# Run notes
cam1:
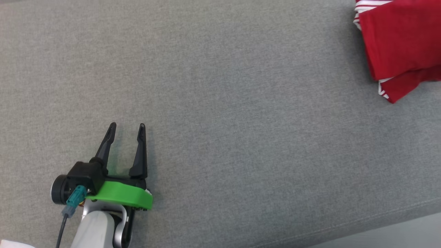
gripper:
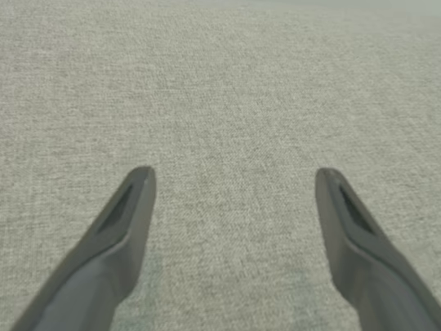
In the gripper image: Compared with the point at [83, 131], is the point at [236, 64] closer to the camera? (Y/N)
N
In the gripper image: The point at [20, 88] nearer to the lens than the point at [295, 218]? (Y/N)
N
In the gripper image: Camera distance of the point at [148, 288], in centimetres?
The point at [148, 288] has a depth from the camera of 12.0 cm.
